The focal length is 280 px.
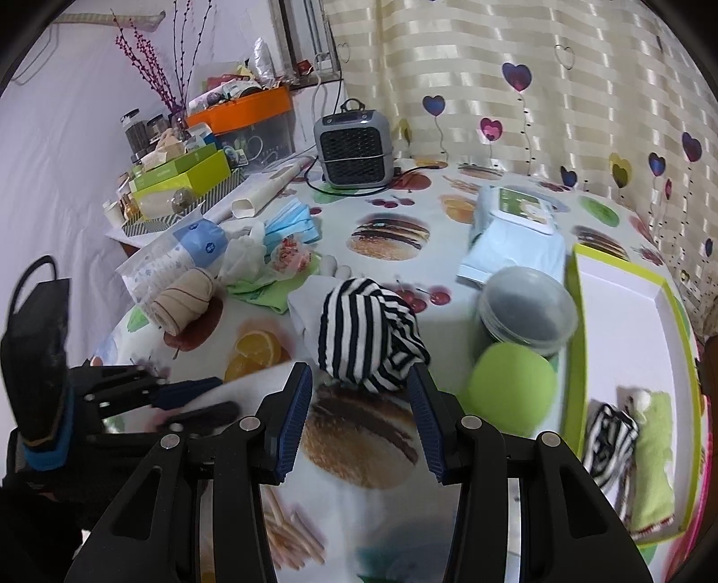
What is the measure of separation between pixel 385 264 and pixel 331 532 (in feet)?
0.81

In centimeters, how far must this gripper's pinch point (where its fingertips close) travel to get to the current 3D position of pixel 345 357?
4.5

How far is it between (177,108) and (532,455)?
1.08 metres

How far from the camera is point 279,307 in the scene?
0.25 metres

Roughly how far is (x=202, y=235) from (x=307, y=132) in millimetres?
560

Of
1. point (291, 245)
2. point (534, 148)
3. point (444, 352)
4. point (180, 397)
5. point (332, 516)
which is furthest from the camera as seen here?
point (534, 148)

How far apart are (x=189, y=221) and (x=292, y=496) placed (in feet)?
1.01

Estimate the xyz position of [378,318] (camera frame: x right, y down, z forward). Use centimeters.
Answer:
(1.4, 1.2, 18.6)

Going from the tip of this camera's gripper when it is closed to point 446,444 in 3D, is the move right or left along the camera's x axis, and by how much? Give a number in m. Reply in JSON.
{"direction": "right", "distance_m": 0.025}

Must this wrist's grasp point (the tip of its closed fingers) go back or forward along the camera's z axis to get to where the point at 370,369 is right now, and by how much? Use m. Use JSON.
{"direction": "forward", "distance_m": 0.044}

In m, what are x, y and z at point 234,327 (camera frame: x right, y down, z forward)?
(-0.122, 0.026, 0.256)

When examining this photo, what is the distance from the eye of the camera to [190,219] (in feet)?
0.93

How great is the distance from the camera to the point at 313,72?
21.25 inches

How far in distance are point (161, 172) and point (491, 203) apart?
2.172 ft

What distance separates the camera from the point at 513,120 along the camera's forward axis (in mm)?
405

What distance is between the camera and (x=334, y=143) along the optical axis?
1.216 feet

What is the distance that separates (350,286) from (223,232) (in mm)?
208

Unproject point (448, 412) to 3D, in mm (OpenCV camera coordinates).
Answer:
(31, 37, 84)

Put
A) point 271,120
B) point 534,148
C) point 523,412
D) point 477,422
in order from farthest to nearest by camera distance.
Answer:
point 271,120 > point 534,148 > point 523,412 > point 477,422

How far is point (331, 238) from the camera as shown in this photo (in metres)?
0.34

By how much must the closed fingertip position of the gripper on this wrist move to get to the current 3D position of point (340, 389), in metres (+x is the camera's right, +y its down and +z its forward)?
(-0.013, 0.029, 0.068)

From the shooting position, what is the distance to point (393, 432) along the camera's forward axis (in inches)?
6.64

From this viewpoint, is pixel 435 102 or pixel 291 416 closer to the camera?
pixel 291 416

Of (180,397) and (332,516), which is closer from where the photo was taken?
(332,516)

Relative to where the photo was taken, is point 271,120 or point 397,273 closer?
point 397,273

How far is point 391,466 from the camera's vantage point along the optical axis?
15.2 centimetres

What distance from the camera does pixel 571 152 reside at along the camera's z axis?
369mm
